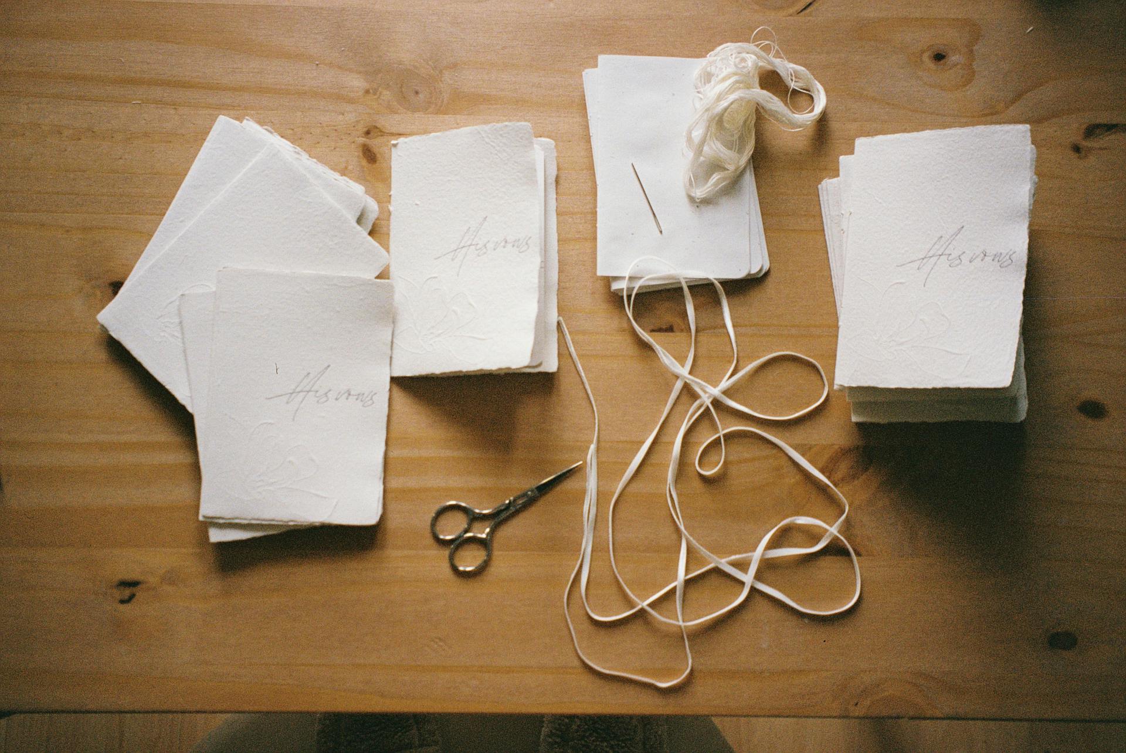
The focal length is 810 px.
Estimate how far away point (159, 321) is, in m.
0.516
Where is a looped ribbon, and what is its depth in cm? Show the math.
Position in the image: (672, 497)
Endpoints: (679, 682), (706, 277)
Apparent size = sqrt((706 - 679)**2 + (682 - 277)**2) = 406 px
True size ~ 25.7 cm
Distance from the camera = focal length * true size / apparent size = 810 * 25.7 / 406 = 51.3 cm
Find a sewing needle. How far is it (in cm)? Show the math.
Position in the image: (647, 199)
Endpoints: (631, 162), (662, 234)
Apparent size = sqrt((662 - 631)**2 + (234 - 162)**2) = 78 px
True size ~ 5.3 cm
Distance from the camera = focal length * true size / apparent size = 810 * 5.3 / 78 = 55.0 cm
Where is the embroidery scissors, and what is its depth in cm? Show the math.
Position in the image: (489, 515)
Endpoints: (439, 543), (581, 461)
Apparent size = sqrt((581 - 439)**2 + (543 - 461)**2) = 164 px
True size ~ 10.2 cm
Distance from the camera = focal length * true size / apparent size = 810 * 10.2 / 164 = 50.4 cm
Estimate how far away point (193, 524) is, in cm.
51.1
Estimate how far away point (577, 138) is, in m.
0.558
